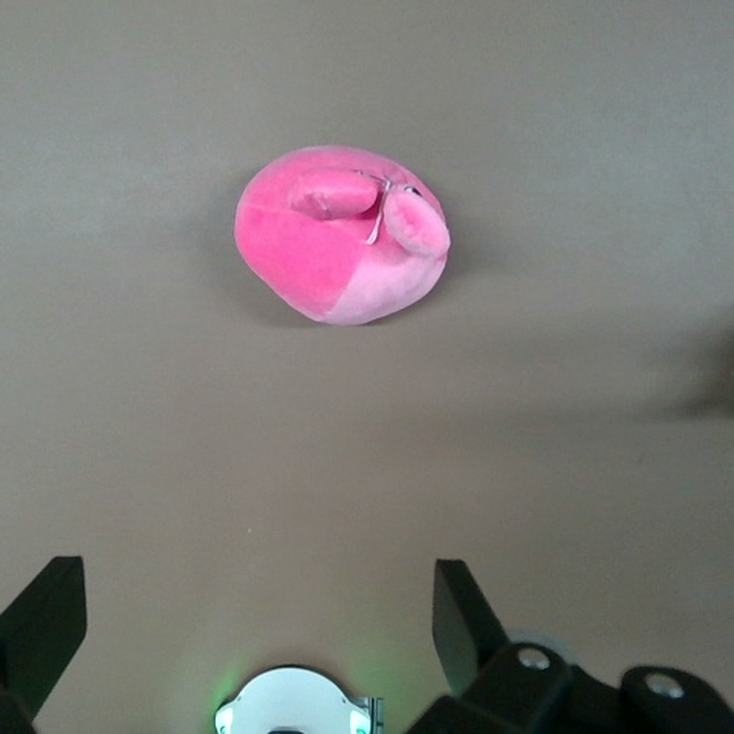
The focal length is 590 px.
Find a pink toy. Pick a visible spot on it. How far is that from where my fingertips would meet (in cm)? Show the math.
Where the fingertips would meet: at (260, 597), depth ≈ 16.4 cm
Pink toy: at (343, 233), depth ≈ 45.4 cm
Forward = object depth - fingertip depth = 45.4 - 16.4 = 29.0 cm
Right of the fingertips ≈ 4.5 cm
Down from the fingertips ≈ -17.0 cm
Straight-line distance = sqrt(forward^2 + right^2 + down^2) = sqrt(29.0^2 + 4.5^2 + (-17.0)^2) = 33.9 cm
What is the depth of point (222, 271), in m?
0.608
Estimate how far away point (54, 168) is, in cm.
59.6
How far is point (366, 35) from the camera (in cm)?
55.6
